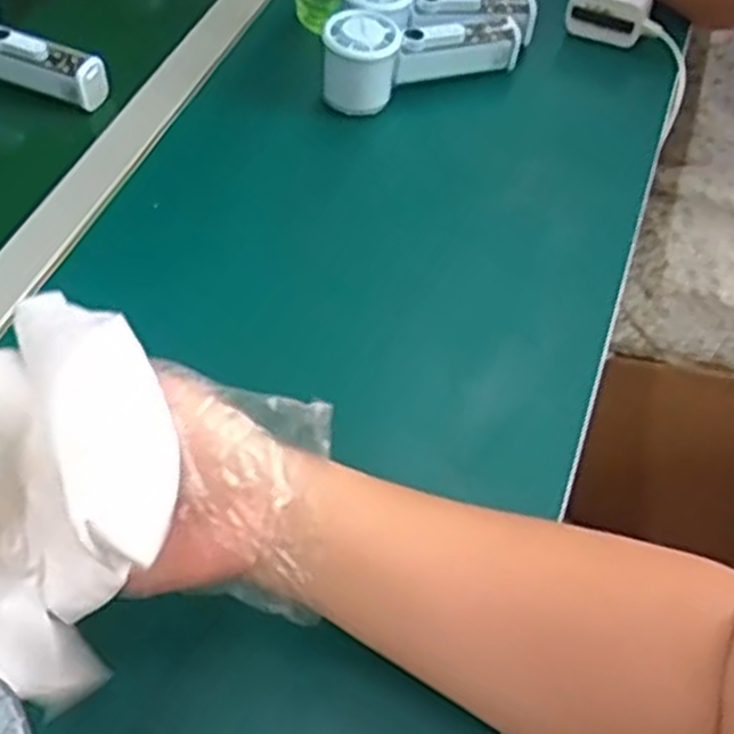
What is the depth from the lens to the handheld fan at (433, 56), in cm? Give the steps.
Edge pixels: (323, 51), (516, 62)
Real size parallel to the image plane ≈ 14.8 cm
Apparent size = √((516 - 323)² + (62 - 51)²) = 193 px
Focal length ≈ 920 px
Distance = focal length × real size / apparent size = 920 × 14.8 / 193 = 70.5 cm
